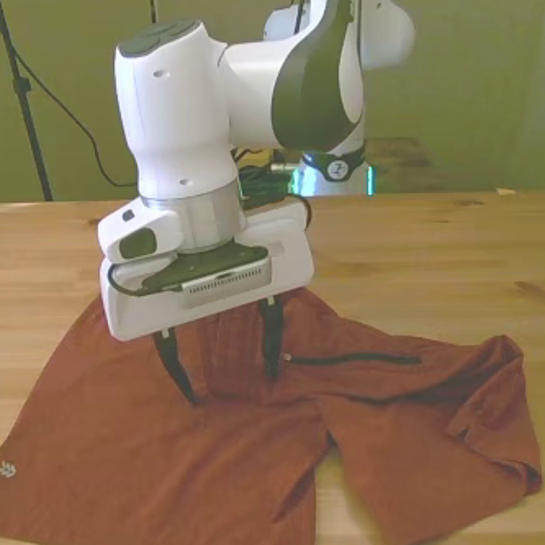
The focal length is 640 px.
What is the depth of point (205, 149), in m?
0.513
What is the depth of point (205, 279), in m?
0.579
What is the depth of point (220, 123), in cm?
51.7
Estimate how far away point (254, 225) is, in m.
0.576
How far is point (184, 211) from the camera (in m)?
0.525
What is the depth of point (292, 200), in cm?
59.5
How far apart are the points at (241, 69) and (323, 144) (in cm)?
9.5
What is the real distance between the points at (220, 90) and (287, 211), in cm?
13.4
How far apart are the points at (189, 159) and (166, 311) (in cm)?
14.7
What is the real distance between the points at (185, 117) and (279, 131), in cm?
8.9
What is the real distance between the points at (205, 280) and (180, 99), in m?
0.170
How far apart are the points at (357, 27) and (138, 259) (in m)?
0.289
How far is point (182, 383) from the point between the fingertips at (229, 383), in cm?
5.5
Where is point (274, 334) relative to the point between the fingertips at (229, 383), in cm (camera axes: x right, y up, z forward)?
4.4, 5.2, -1.8
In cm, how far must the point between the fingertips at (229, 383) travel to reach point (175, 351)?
7.9
